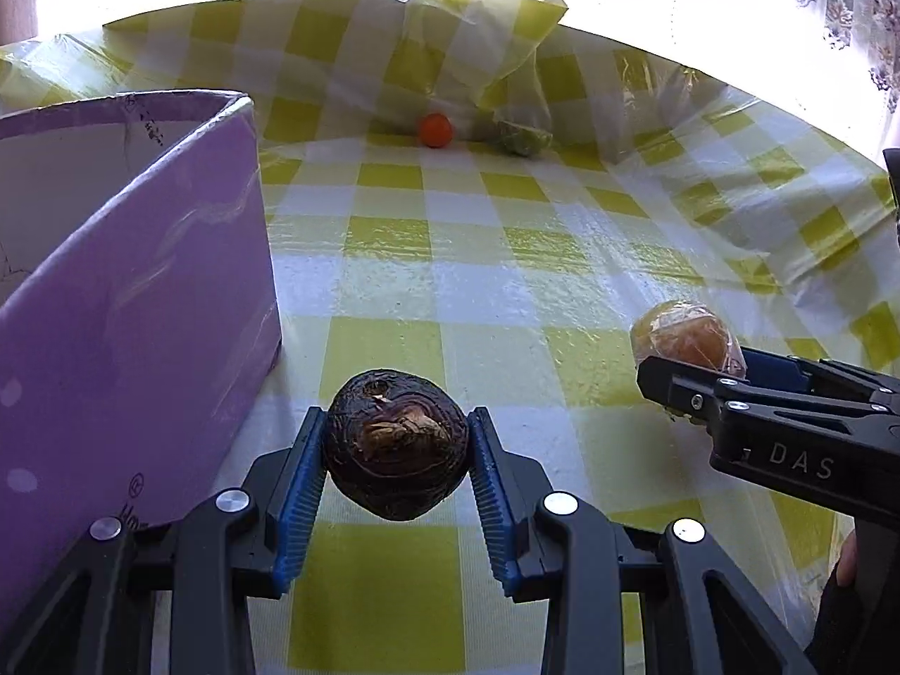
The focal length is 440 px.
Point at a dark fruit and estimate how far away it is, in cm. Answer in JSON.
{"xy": [394, 452], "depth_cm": 10.1}
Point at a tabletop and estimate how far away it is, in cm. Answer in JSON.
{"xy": [538, 240], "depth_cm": 31.1}
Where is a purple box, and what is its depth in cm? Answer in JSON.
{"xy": [65, 296], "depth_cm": 6.1}
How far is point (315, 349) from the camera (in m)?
0.210
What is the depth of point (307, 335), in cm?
21.8
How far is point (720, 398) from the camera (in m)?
0.117
